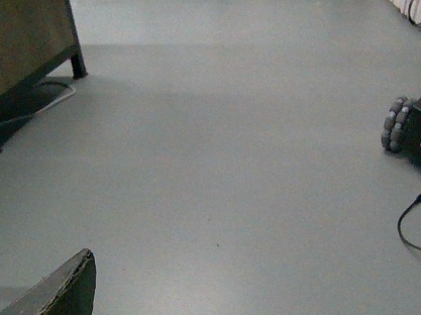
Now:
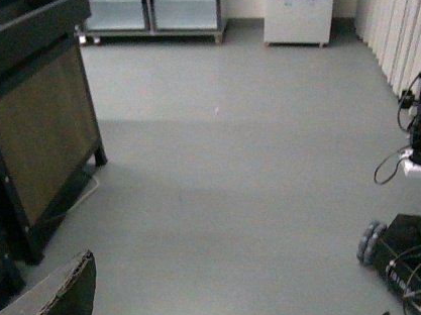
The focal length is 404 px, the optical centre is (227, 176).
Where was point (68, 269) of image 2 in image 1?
on the gripper
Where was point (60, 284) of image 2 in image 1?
on the gripper
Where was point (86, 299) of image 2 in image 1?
on the gripper
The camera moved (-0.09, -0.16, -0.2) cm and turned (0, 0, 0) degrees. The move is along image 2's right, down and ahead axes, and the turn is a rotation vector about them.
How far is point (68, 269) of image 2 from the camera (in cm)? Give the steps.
Same point in image 1: it moves with the camera, so can't triangulate
Depth ≈ 8.9 cm
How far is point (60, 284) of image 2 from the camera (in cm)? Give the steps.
Same point in image 1: it moves with the camera, so can't triangulate
Depth ≈ 8.3 cm
